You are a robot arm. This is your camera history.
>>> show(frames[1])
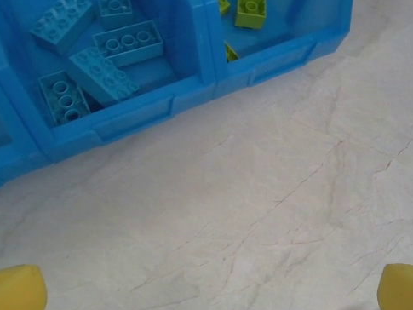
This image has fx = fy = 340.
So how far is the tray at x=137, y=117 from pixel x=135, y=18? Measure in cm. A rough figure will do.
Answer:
~15 cm
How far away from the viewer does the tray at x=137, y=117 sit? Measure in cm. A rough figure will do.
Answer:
Depth: 28 cm.
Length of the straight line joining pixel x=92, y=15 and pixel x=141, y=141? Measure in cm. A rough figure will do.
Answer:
Looks like 15 cm.
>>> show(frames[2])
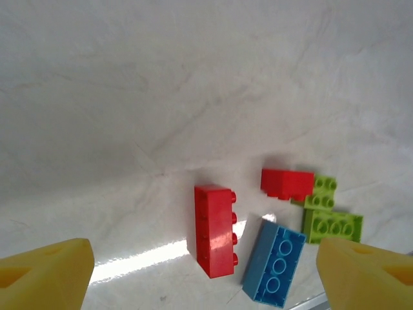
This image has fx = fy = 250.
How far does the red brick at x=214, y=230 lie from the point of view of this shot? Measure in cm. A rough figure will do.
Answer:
18 cm, roughly.
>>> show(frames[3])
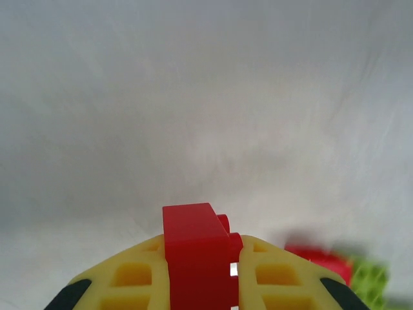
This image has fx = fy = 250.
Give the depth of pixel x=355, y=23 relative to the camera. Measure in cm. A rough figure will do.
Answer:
It's roughly 21 cm from the lens.
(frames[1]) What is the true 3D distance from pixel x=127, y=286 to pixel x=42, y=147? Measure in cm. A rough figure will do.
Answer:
I'd say 13 cm.
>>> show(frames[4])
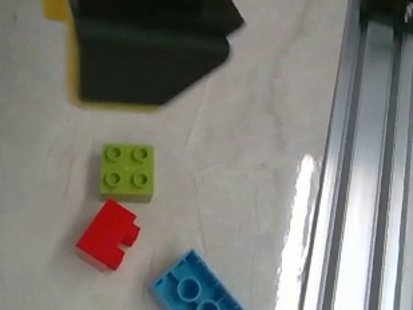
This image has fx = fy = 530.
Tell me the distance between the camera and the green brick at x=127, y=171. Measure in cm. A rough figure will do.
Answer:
I'd say 32 cm.
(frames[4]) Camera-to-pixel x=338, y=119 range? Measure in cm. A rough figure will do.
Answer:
I'd say 38 cm.
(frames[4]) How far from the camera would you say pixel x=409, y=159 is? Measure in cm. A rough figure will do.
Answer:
About 38 cm.
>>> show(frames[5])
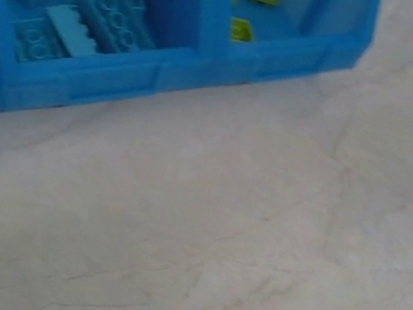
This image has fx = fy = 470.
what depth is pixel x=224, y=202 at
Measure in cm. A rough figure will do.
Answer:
Its depth is about 36 cm.
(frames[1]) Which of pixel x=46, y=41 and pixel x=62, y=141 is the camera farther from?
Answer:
Looks like pixel x=46, y=41.
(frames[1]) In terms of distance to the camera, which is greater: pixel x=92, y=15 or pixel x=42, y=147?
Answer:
Pixel x=92, y=15 sits farther back.
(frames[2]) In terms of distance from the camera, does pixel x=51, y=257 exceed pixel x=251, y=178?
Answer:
no
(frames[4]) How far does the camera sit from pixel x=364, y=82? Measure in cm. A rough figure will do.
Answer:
Roughly 40 cm from the viewpoint.
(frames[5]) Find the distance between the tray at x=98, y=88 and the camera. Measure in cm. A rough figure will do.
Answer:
Around 34 cm.
